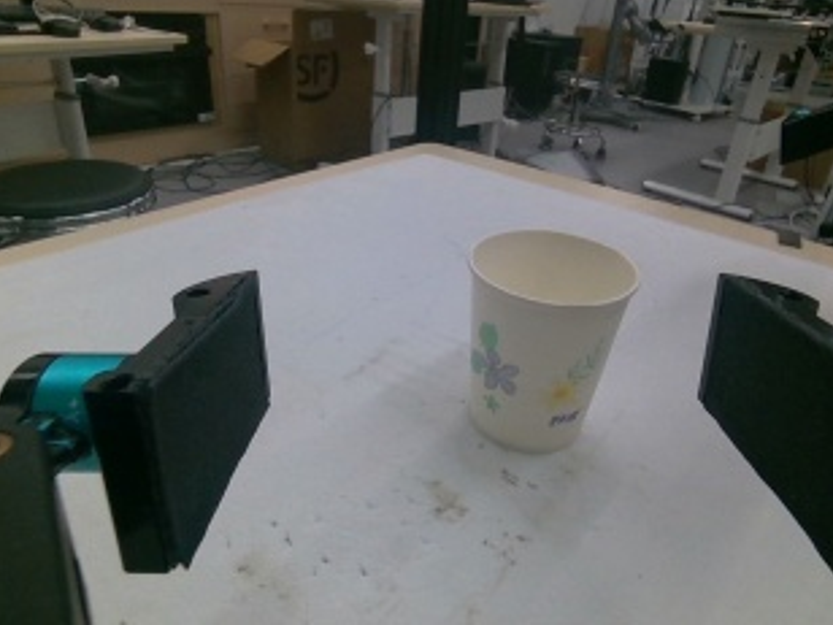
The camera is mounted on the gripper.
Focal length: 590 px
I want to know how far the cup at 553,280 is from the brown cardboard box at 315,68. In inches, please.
98.6 inches
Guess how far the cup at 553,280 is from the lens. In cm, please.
27.7 centimeters
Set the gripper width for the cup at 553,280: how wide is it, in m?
0.057 meters
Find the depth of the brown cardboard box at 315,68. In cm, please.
251.1 centimeters
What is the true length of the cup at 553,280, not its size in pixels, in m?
0.098 meters
